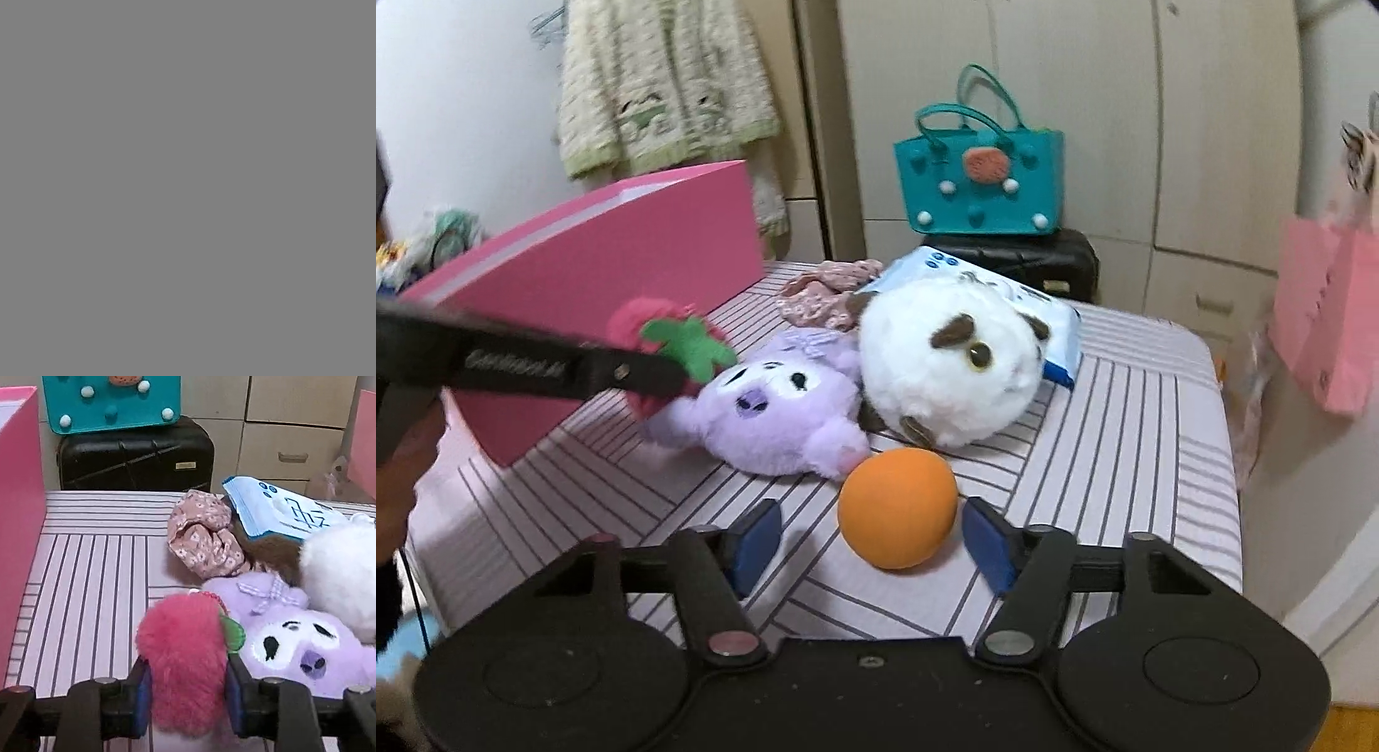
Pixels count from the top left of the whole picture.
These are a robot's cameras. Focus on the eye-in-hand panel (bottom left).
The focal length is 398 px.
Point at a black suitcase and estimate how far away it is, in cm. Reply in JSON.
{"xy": [136, 461], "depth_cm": 84.1}
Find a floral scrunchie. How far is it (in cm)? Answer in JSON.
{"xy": [207, 541], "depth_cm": 25.8}
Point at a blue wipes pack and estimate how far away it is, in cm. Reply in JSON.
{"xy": [286, 509], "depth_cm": 29.5}
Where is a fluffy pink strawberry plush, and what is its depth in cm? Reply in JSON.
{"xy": [183, 662], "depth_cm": 13.8}
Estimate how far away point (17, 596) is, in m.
0.230
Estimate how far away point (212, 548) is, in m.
0.256
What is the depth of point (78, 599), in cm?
25.0
